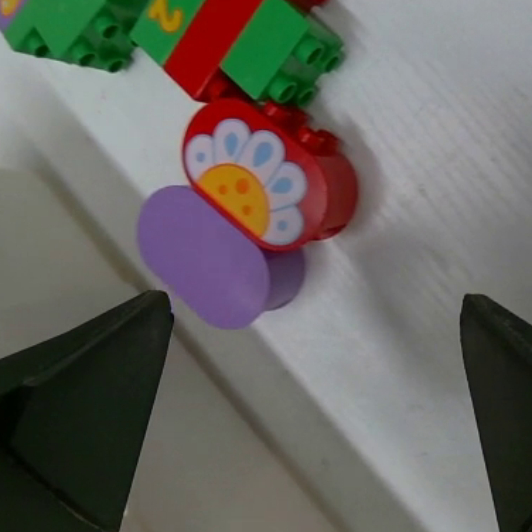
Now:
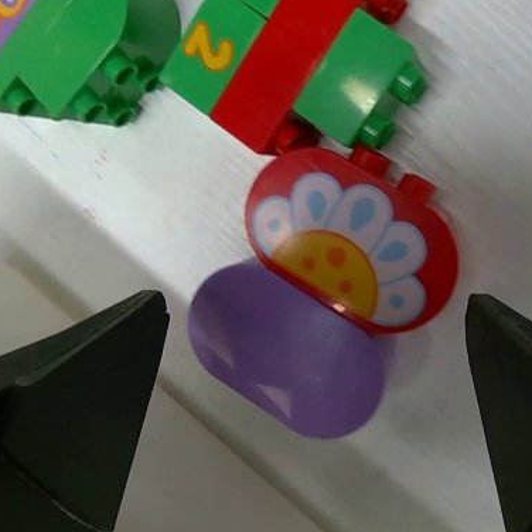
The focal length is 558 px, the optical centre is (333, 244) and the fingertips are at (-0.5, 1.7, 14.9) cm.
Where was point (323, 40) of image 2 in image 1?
[244, 14]
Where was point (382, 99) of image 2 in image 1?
[286, 66]
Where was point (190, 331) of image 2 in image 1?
[138, 234]
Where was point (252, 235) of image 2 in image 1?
[185, 163]
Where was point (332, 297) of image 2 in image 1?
[237, 218]
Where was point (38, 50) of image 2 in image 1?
[49, 7]
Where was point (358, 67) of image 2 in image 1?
[269, 38]
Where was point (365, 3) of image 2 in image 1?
out of view
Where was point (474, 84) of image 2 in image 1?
[380, 59]
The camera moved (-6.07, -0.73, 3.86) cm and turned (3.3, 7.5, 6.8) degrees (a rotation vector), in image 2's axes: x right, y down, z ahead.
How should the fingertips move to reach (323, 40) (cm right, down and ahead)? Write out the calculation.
Same point in image 1: (244, 14)
Lens distortion: small
Corrected for the turn = (244, 14) rotated by (-3.3, -7.5, -6.8) degrees = (145, 60)
Shift in x = 145 - 323 = -178 px
Pixels from centre = 145 - 333 = -188 px
Depth = (focal length * move right - pixels from centre * move ahead) / shift = (558 * (-6.07) - (-188) * 3.86) / (-178) = (-3387.06 - (-725.68)) / (-178) = -2661.38 / (-178) = 15.0 cm
Right of the camera = (x - centre x) * depth / focal length = (323 - 333) * 15.0 / 558 = -0.3 cm
Down from the camera = (y - centre y) * depth / focal length = (40 - 244) * 15.0 / 558 = -5.5 cm
From the fingertips = (right, down, depth) - fingertips = (-0.3, -5.5, 15.0) - (-0.5, 1.7, 14.9) = (0.2, -7.2, 0.1) cm
Would the fingertips close on that exact spot? no
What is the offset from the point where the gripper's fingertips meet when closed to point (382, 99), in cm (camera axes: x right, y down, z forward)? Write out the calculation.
Same point in image 1: (286, 66)
Lens distortion: small
Corrected for the turn = (286, 66) rotated by (-3.3, -7.5, -6.8) degrees = (194, 108)
Shift in x = 194 - 382 = -188 px
Pixels from centre = 194 - 333 = -139 px
Depth = (focal length * move right - pixels from centre * move ahead) / shift = (558 * (-6.07) - (-139) * 3.86) / (-188) = (-3387.06 - (-536.54)) / (-188) = -2850.52 / (-188) = 15.2 cm
Right of the camera = (x - centre x) * depth / focal length = (382 - 333) * 15.2 / 558 = 1.3 cm
Down from the camera = (y - centre y) * depth / focal length = (99 - 244) * 15.2 / 558 = -3.9 cm
From the fingertips = (right, down, depth) - fingertips = (1.3, -3.9, 15.2) - (-0.5, 1.7, 14.9) = (1.8, -5.6, 0.3) cm
Would the fingertips close on that exact spot? no
